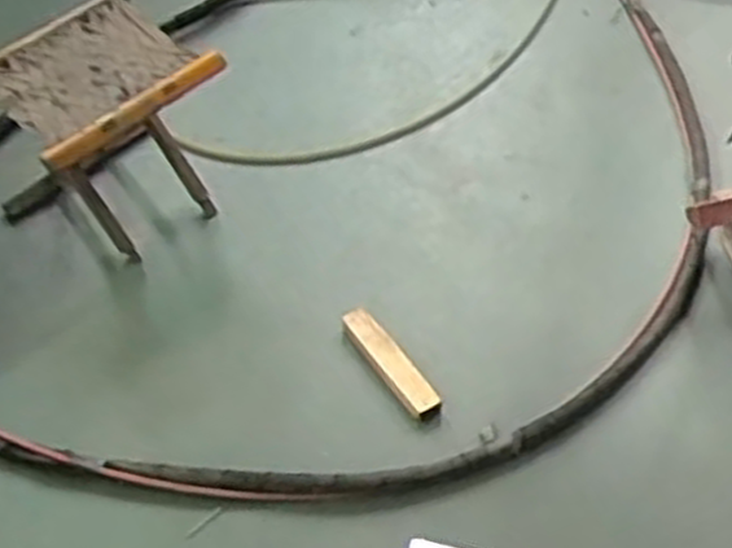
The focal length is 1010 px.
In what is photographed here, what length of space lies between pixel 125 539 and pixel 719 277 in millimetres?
835

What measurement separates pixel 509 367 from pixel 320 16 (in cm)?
79.0

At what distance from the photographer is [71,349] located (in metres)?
1.326

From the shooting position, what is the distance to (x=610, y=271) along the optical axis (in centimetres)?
137.5

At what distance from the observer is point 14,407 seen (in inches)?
49.59

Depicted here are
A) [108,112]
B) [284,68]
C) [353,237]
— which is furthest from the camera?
[284,68]

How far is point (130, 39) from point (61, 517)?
0.610 meters

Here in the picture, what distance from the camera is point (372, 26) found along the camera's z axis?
68.45 inches

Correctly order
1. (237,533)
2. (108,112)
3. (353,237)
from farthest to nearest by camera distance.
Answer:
(353,237) → (108,112) → (237,533)

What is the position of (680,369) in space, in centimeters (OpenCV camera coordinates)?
(40.1, 12.2, 126.7)

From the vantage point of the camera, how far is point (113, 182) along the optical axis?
152.9cm

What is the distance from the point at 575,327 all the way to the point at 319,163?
1.538 feet

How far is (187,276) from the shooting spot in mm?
1406

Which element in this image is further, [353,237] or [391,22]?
[391,22]

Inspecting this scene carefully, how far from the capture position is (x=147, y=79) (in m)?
1.313

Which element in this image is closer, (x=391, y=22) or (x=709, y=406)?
(x=709, y=406)

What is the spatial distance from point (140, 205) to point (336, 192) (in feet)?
0.947

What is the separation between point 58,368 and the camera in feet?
4.291

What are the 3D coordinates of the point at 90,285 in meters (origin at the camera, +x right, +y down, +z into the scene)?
(-0.377, 0.016, 1.390)

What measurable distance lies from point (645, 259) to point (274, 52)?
2.328ft

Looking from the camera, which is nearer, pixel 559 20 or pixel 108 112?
pixel 108 112

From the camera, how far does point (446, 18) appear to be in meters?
1.738

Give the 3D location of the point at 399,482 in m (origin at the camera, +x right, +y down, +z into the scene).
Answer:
(0.039, 0.243, 1.171)
